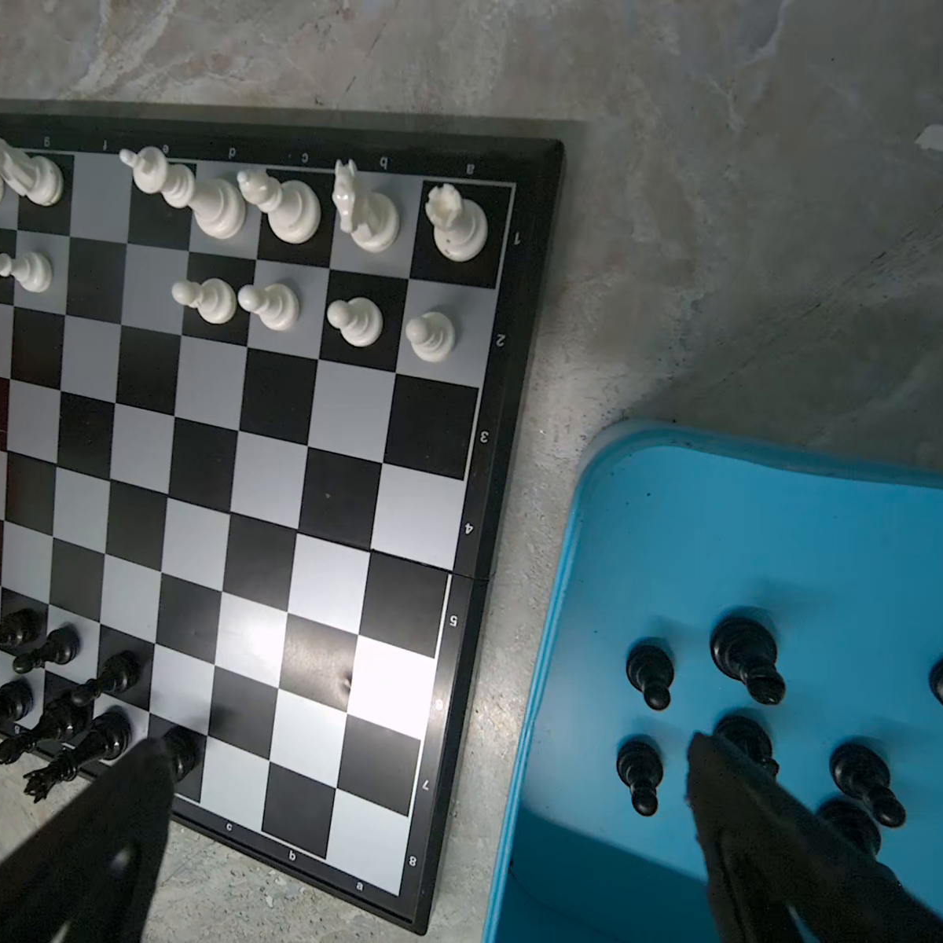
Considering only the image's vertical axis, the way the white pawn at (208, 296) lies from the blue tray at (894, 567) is up.
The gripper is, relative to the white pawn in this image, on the right.
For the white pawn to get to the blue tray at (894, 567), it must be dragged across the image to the right.
